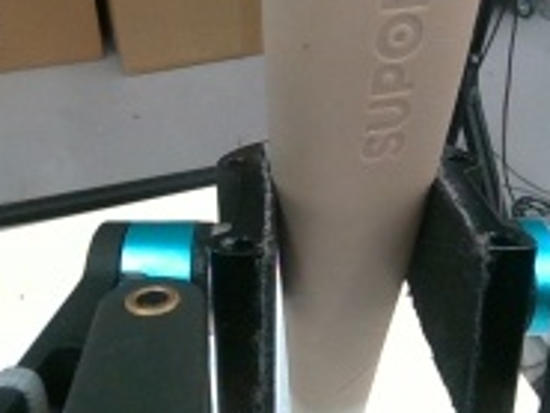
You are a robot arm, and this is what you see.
(1) Please determine how far apart pixel (63, 46) and pixel (527, 286) are. Measure in feet.
Solution: I'd say 6.4 ft.
(2) distance camera pixel (156, 108)
Measure in feet.
Solution: About 5.9 ft from the camera.
(3) Tell me: pixel (527, 286) or pixel (123, 93), which is nearer the camera?
Solution: That would be pixel (527, 286).
(4) Which of pixel (182, 117) and pixel (1, 313) is at the front, depth-wise?
Solution: Pixel (1, 313), it seems.
(5) Next, the distance between pixel (1, 313) and pixel (539, 22). Measure in feet.
Solution: That's roughly 7.1 ft.
(6) Distance of pixel (63, 46) from the lens (feet)?
Solution: The depth is 6.1 ft.
